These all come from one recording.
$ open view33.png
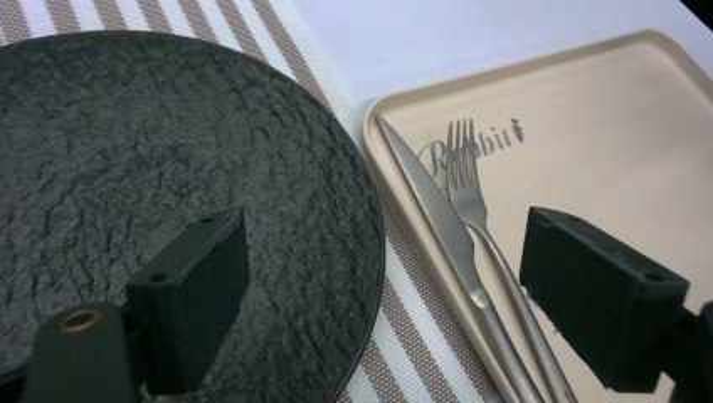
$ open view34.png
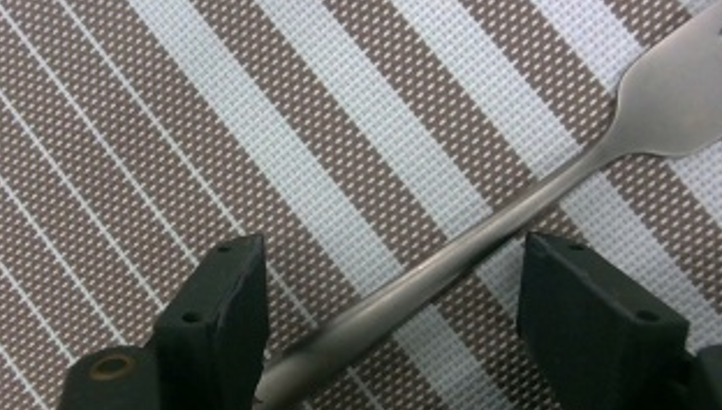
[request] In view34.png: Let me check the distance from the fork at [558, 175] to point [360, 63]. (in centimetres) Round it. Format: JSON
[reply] {"answer_cm": 5}
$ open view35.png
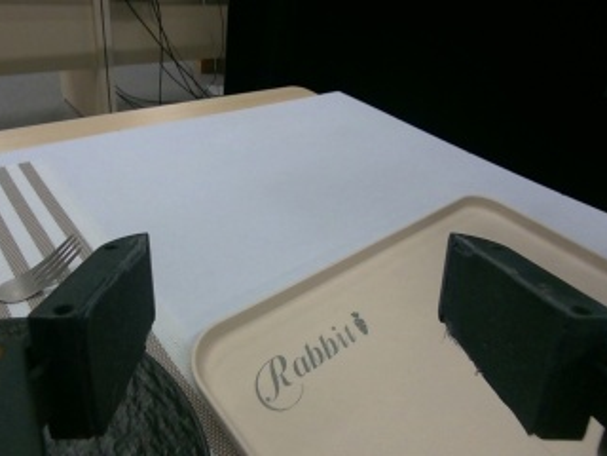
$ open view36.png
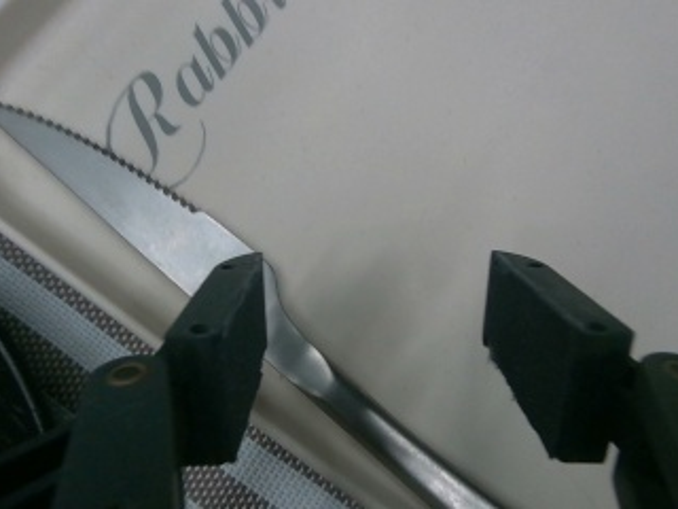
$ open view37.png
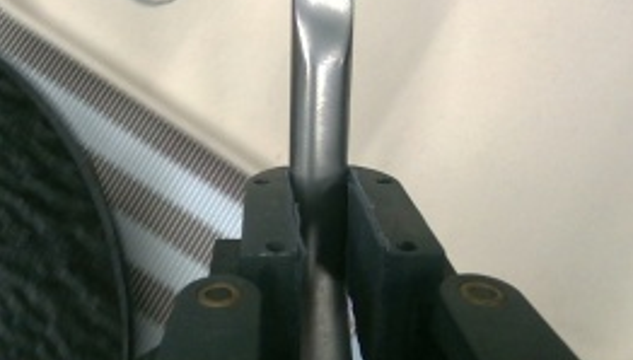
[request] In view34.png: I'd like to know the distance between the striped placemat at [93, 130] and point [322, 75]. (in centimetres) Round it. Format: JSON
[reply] {"answer_cm": 6}
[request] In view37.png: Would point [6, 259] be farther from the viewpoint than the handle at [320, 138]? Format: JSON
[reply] {"answer": true}
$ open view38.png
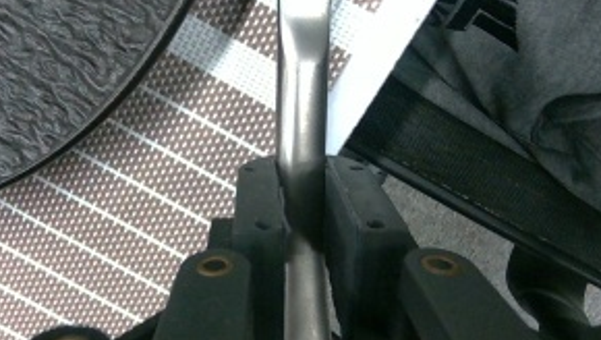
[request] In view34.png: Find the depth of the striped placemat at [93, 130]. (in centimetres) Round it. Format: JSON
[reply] {"answer_cm": 12}
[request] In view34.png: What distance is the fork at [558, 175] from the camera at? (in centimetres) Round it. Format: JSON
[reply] {"answer_cm": 11}
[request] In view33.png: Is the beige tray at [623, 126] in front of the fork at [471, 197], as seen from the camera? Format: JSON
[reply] {"answer": false}
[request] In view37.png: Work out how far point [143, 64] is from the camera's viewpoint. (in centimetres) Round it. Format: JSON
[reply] {"answer_cm": 17}
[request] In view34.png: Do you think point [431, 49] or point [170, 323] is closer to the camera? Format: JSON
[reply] {"answer": "point [170, 323]"}
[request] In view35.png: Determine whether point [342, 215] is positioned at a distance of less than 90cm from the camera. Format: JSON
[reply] {"answer": true}
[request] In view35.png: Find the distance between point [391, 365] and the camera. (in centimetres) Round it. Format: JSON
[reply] {"answer_cm": 28}
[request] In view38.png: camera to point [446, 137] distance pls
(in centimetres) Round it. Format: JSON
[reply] {"answer_cm": 26}
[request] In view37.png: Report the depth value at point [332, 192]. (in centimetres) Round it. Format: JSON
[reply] {"answer_cm": 9}
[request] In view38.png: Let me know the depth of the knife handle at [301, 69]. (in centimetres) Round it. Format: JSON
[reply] {"answer_cm": 10}
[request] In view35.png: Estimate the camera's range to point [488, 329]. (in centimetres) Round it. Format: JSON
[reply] {"answer_cm": 9}
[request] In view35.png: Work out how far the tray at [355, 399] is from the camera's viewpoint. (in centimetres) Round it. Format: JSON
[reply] {"answer_cm": 25}
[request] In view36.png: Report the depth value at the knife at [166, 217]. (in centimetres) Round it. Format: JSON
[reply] {"answer_cm": 13}
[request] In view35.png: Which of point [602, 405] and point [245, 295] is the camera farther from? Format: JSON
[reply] {"answer": "point [245, 295]"}
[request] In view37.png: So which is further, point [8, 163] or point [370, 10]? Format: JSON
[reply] {"answer": "point [370, 10]"}
